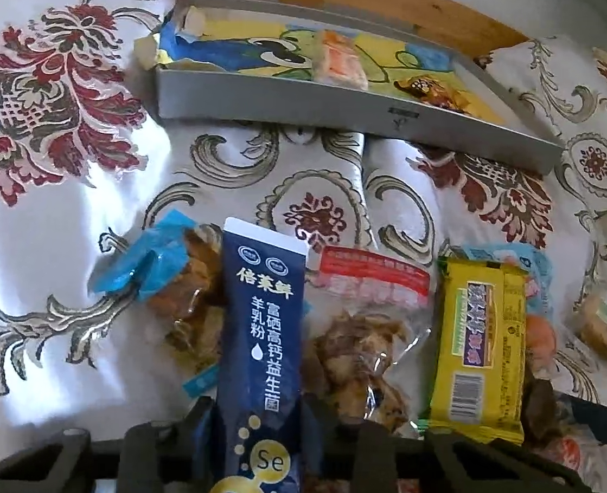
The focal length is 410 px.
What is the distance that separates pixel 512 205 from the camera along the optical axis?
0.28 meters

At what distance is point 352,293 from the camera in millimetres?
190

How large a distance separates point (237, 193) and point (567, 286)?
0.847 ft

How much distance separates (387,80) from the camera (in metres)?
0.38

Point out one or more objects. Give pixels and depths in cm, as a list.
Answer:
- blue-topped bag [167, 280]: 16.3 cm
- navy stick sachet [262, 362]: 14.4 cm
- small orange-and-white packet [339, 59]: 30.4 cm
- dark wrapped sweet [422, 88]: 36.4 cm
- grey tray [341, 115]: 26.8 cm

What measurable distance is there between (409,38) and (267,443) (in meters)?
0.51

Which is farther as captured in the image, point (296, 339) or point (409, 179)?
point (409, 179)

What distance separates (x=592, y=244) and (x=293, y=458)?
12.64 inches

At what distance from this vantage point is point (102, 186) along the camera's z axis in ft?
0.64

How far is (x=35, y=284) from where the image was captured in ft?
0.47

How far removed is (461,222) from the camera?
26.7 cm

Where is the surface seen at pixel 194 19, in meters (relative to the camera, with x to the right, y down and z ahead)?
(-0.109, -0.255, 0.381)

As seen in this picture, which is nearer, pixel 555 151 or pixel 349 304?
pixel 349 304

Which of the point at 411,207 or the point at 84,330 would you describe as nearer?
the point at 84,330

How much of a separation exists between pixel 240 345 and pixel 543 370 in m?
0.20

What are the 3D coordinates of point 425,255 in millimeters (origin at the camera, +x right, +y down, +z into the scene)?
(72, 4, 229)

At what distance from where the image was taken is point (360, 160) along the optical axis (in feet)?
0.85

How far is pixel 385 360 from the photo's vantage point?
16.2 centimetres
